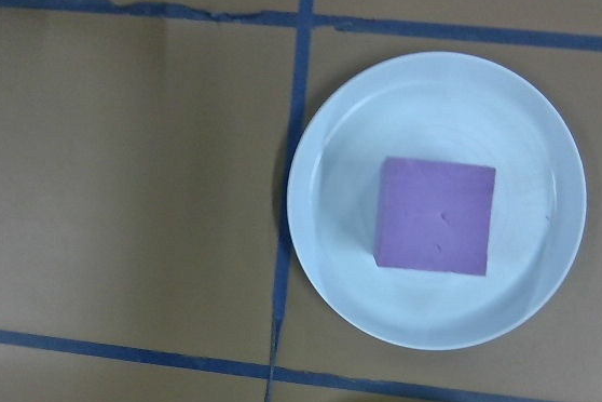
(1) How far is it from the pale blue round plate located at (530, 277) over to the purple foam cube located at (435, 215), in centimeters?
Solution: 10.5
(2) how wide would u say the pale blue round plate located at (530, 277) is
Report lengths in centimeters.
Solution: 19.5
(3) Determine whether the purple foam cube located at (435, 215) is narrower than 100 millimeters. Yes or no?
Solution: yes
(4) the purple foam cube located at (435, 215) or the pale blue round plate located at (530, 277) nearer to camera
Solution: purple foam cube
